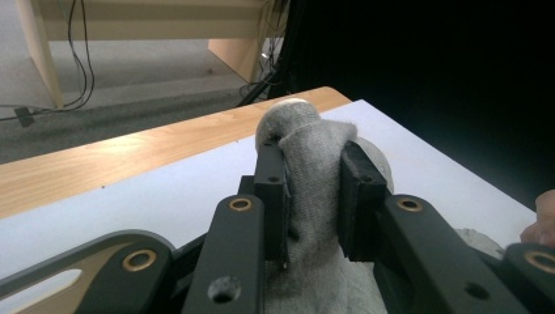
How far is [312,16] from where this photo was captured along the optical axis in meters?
1.452

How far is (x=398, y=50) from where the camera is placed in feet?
3.590

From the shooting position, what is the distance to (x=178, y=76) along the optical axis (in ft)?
6.161

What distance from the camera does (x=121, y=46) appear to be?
196.7 centimetres

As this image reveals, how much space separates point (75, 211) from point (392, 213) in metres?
0.344

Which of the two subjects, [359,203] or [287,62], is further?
[287,62]

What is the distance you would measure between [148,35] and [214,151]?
1293mm

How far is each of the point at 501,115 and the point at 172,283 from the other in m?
1.049

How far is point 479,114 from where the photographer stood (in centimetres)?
88.6

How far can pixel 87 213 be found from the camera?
306 mm

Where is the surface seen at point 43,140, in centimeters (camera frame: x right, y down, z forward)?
(-101.9, -7.2, 122.7)

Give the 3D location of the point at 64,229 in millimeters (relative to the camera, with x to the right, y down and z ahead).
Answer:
(-217, 74, 287)

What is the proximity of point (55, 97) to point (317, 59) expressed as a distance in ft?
4.336

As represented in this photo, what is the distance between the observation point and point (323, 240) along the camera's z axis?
9.1 centimetres

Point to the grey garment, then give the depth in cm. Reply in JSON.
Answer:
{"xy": [313, 170], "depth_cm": 9.2}

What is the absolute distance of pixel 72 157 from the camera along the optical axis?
380mm

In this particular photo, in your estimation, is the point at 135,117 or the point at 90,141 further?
the point at 135,117

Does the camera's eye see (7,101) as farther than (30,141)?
Yes
